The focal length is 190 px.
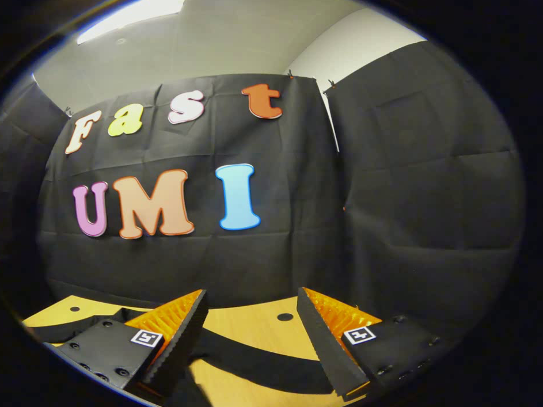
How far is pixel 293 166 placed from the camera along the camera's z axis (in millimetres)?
820

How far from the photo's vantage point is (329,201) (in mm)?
840

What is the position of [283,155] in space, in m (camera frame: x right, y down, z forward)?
(0.058, -0.244, 0.829)

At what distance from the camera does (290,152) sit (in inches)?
32.79

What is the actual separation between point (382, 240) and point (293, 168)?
528 millimetres

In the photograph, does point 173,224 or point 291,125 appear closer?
point 173,224

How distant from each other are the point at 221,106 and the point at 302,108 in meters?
0.418

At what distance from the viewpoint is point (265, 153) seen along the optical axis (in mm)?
817

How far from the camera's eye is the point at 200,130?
77.7 centimetres

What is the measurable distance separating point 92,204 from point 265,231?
848 mm

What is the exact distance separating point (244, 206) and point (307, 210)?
0.267 m

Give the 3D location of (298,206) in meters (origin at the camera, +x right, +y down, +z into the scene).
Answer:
(0.115, 0.014, 0.797)

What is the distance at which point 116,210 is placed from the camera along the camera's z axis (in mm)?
635

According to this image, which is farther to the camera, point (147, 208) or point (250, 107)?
point (250, 107)

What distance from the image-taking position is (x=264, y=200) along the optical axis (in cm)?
77.1

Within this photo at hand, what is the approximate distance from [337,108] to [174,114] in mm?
976

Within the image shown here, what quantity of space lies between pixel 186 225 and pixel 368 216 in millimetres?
804

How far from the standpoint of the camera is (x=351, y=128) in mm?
960

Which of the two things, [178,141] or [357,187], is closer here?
[178,141]

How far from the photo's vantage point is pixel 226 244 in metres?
0.708

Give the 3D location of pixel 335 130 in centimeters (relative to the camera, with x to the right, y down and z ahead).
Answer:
(40.4, -51.3, 105.6)
